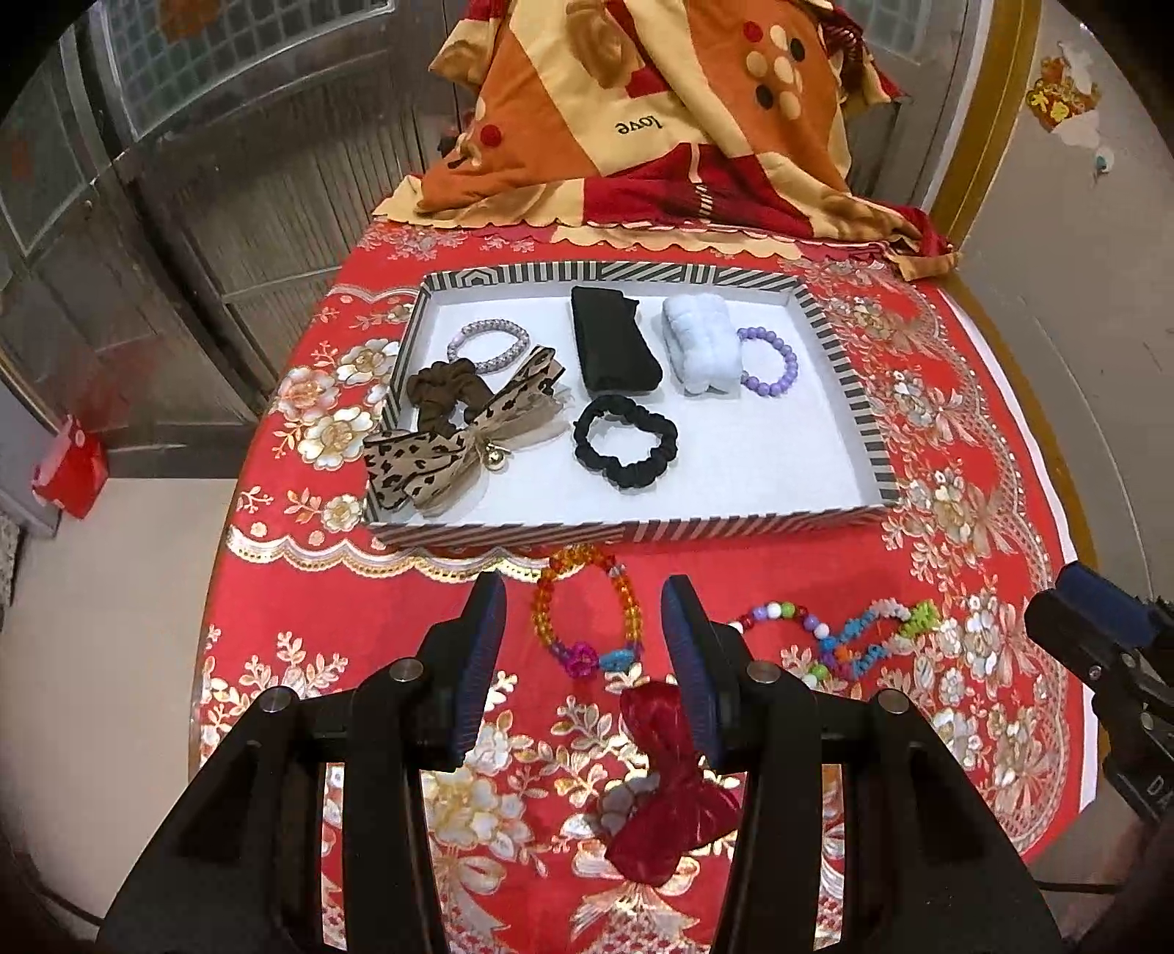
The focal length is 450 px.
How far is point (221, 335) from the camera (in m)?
0.89
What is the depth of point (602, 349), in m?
0.30
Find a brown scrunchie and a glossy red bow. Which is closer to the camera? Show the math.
Brown scrunchie: pixel (434, 389), depth: about 29.6 cm
Glossy red bow: pixel (687, 813), depth: about 17.5 cm
Compare the depths: 17.5 < 29.6
Closer to the camera: glossy red bow
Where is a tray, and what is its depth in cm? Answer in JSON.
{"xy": [800, 459], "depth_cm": 29.4}
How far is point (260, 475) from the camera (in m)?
0.28
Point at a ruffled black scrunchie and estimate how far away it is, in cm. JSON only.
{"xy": [625, 475], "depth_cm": 27.4}
